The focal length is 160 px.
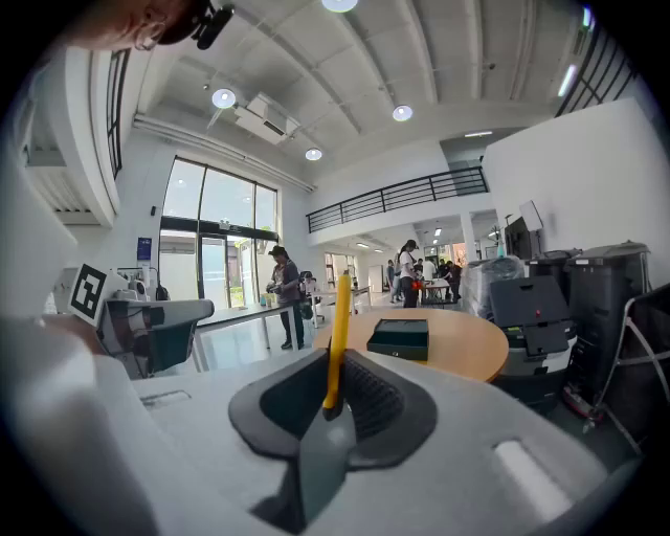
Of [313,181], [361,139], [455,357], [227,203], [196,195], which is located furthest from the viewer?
[313,181]

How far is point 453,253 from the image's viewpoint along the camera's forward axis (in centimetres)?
651.8

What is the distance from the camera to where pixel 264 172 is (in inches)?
169.34

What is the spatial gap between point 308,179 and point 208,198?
12.606ft

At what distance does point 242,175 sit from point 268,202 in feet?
3.95

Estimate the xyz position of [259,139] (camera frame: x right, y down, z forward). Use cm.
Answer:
(-247.4, -409.2, 392.4)

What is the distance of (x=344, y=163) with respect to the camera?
202.98 inches

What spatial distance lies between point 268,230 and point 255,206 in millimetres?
849

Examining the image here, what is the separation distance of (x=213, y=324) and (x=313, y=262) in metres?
4.86

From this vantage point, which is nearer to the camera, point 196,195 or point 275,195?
point 196,195

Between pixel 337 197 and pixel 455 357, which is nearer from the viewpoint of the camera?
pixel 455 357

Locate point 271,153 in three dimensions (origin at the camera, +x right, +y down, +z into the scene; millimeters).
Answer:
(-2156, -3803, 4355)

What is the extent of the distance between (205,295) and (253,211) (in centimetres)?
271.4

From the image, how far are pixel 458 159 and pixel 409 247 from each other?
507.4cm

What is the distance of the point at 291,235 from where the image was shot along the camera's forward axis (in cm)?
518.4

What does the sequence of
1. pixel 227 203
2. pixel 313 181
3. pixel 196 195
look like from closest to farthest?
pixel 196 195 < pixel 227 203 < pixel 313 181

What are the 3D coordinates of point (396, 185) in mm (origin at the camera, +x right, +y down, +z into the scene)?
(1790, -2474, 4286)

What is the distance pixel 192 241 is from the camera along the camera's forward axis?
293.2cm

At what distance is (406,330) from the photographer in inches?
24.89

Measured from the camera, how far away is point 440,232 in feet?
17.56

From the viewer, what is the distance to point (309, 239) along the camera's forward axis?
5.86 m

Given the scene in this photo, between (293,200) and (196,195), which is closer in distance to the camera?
(196,195)

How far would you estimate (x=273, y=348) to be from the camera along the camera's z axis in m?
2.30
